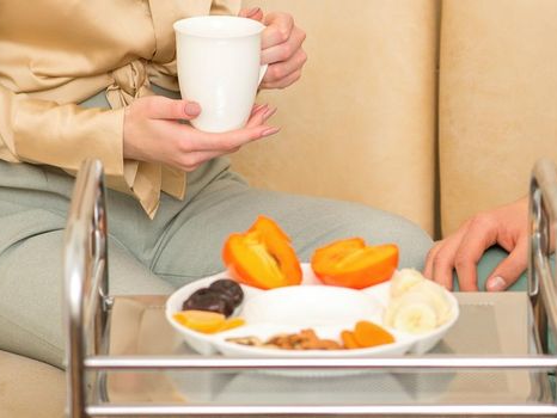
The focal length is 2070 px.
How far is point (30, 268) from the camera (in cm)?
222.6
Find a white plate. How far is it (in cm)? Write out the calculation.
Location: (304, 315)
Endpoints: (165, 315), (454, 323)
Span in the image = sqrt((454 - 165)^2 + (323 - 315)^2) = 289 px
Real span: about 25.9 cm
Depth = focal length * real span / span in the image = 2070 * 25.9 / 289 = 185.5 cm
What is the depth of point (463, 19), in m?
2.59
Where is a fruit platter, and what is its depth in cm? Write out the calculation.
Location: (311, 302)
Endpoints: (170, 297), (457, 305)
Span in the image = sqrt((457 - 170)^2 + (305 - 297)^2) = 287 px
Real span: about 25.7 cm
Depth = focal length * real span / span in the image = 2070 * 25.7 / 287 = 185.4 cm
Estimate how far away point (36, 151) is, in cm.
227.6
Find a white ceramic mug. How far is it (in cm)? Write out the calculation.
Location: (219, 68)
Endpoints: (215, 16), (224, 131)
Span in the image = sqrt((224 - 215)^2 + (131 - 16)^2) = 115 px
Real span: about 11.4 cm
Depth = focal length * real span / span in the image = 2070 * 11.4 / 115 = 205.2 cm
